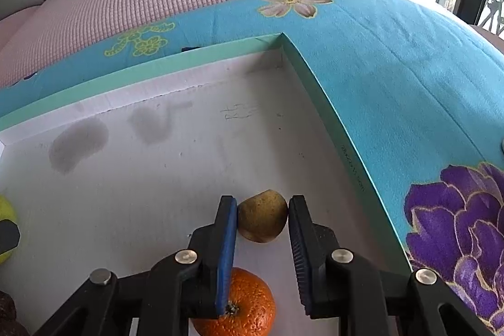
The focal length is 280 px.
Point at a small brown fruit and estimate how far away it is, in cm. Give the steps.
Pixel: (263, 218)
Opposite edges: (262, 243), (263, 191)
Size in the image = √((263 − 262)² + (243 − 191)²) = 52 px
Physical size ≈ 2.4 cm
Depth = focal length × physical size / size in the image = 280 × 2.4 / 52 = 12.9 cm
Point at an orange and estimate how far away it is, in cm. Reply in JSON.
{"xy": [242, 312], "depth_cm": 9.0}
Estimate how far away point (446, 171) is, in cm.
14.1
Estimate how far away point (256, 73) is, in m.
0.212
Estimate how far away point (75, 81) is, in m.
0.239
